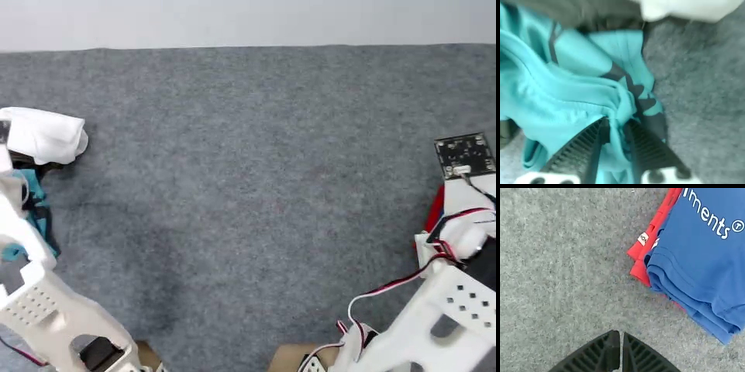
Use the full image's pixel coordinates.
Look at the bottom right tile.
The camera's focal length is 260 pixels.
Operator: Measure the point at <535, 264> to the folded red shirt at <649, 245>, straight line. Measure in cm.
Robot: 11.2 centimeters
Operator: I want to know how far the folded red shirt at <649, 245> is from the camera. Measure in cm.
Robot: 25.0 centimeters
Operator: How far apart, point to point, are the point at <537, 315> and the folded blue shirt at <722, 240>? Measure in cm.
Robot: 20.3 centimeters
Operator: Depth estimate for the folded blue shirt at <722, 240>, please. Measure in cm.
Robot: 26.3 centimeters
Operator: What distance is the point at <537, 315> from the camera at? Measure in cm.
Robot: 25.8 centimeters
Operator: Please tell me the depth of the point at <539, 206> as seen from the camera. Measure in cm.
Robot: 25.6 centimeters
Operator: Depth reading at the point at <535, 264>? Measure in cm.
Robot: 25.7 centimeters
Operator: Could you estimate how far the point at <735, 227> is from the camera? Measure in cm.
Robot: 26.5 centimeters
